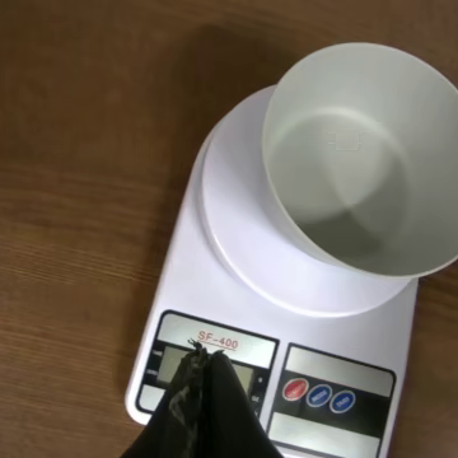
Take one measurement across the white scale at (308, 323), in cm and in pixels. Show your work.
Real size ≈ 15.1 cm
Edges: (171, 247), (414, 303)
Apparent size = √((414 − 171)² + (303 − 247)²) = 249 px
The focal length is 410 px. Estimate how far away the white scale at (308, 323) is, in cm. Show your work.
Distance = focal length × real size ÷ apparent size = 410 × 15.1 ÷ 249 = 24.9 cm
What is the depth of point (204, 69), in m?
0.291
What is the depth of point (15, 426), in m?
0.223
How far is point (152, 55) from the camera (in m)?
0.286
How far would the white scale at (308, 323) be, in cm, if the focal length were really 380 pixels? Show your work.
Distance = focal length × real size ÷ apparent size = 380 × 15.1 ÷ 249 = 23.0 cm
